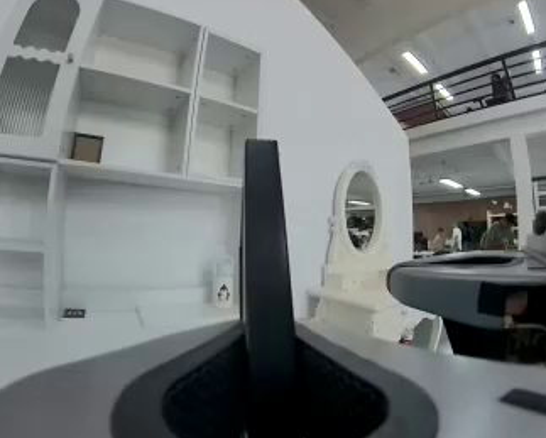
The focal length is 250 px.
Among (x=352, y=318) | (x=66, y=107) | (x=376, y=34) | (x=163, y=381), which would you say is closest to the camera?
(x=163, y=381)

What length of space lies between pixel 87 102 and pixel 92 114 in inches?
2.14

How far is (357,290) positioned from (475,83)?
4445 mm

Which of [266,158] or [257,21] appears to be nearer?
[266,158]

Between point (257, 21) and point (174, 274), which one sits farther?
point (257, 21)

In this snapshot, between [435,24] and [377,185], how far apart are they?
14.429 feet

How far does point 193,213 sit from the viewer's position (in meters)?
1.084

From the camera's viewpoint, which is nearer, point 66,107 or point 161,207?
point 66,107

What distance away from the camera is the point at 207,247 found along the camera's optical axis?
112.1 centimetres

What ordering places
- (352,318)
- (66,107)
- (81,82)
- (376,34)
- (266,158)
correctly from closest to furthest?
(266,158) < (66,107) < (81,82) < (352,318) < (376,34)

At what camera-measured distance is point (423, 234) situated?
6672 millimetres

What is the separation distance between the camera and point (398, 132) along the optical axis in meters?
2.174

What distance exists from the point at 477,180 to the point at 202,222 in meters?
7.160

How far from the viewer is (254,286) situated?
0.318 feet

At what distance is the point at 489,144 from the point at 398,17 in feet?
9.799

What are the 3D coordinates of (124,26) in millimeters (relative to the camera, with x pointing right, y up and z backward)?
(-592, 765, -759)

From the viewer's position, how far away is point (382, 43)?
4286mm

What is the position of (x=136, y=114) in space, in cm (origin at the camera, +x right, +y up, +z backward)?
(-56.0, 42.5, -90.7)

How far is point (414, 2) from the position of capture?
3429 millimetres

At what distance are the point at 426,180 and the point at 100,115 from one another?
253.60 inches

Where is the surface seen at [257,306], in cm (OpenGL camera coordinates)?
(-0.6, -3.3, -9.4)

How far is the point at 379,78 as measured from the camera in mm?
5416

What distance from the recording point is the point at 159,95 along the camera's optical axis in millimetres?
813
